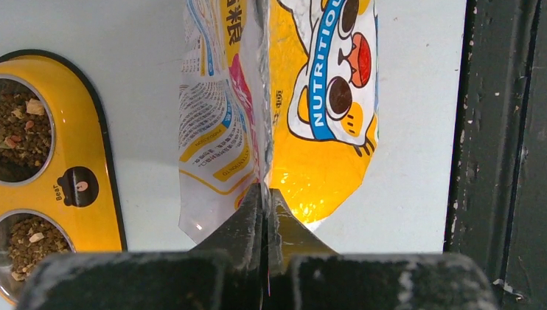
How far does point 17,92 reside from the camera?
40.7 centimetres

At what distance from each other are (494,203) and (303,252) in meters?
0.368

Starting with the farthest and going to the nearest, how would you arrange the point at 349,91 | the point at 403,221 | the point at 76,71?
1. the point at 76,71
2. the point at 403,221
3. the point at 349,91

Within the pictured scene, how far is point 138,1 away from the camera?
39.1cm

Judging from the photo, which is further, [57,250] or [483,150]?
[57,250]

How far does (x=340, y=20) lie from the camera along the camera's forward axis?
0.613ft

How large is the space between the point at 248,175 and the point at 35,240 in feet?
1.334

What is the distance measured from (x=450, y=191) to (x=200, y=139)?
11.66 inches

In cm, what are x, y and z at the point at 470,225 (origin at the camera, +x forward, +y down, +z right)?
(36.2, 8.1, 22.6)

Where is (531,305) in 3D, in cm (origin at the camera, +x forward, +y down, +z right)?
(35.9, 17.1, 29.3)

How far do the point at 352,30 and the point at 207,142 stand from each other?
11.7 centimetres

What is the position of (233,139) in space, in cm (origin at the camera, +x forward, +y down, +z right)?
(20.1, -1.0, -2.5)

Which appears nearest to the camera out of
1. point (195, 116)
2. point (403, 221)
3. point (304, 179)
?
point (304, 179)

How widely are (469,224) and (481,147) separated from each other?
8.9 centimetres

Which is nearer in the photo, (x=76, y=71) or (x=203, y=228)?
(x=203, y=228)

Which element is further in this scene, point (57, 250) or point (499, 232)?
point (57, 250)

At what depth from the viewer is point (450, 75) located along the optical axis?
1.138ft

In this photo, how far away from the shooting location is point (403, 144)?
363mm

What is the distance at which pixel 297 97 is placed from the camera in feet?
0.557

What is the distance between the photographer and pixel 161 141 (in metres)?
0.409

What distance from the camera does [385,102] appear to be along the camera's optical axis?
36.1cm

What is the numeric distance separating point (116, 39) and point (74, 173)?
0.177 meters

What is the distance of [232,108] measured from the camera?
0.696 ft
